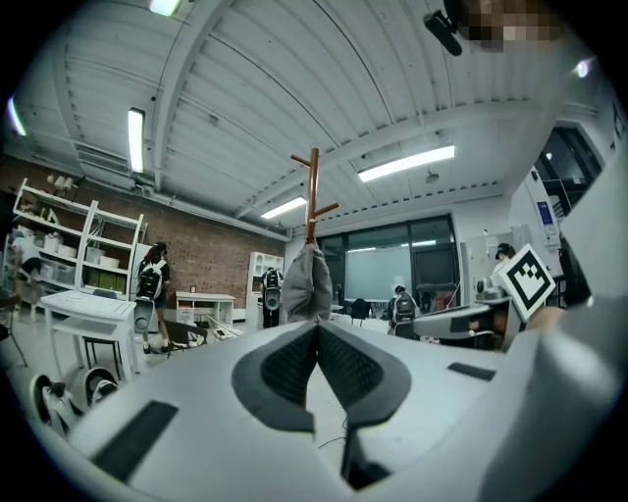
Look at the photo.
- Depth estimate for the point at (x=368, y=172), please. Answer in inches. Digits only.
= 62.3
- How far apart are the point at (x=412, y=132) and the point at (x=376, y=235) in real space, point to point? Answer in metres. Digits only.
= 2.456
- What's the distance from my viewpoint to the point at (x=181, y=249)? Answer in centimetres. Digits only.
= 241.8
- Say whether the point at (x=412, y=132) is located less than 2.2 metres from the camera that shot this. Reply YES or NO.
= YES
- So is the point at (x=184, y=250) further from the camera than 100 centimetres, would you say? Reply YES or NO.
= YES
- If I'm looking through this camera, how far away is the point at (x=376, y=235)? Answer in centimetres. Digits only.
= 336.7
